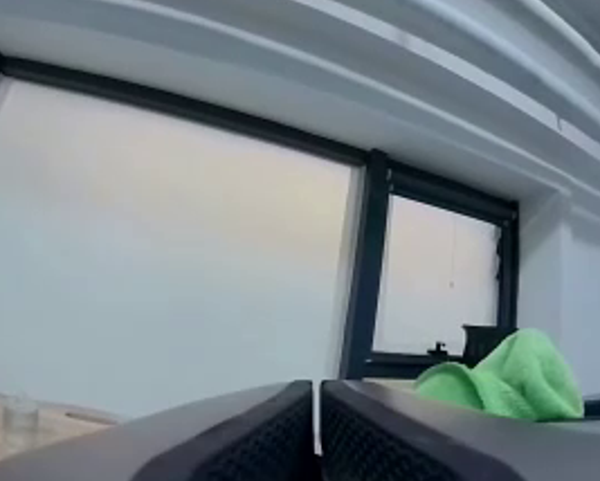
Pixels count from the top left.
| depth at the spot at pixel (360, 237) | 4 ft |
| true distance the spot at pixel (144, 88) to the spot at pixel (394, 225) | 4 ft |
| far object the spot at pixel (479, 288) vs the spot at pixel (144, 88) | The spot at pixel (479, 288) |
| the spot at pixel (356, 336) depth | 4 ft |
| the spot at pixel (315, 336) distance to camera | 4 ft |
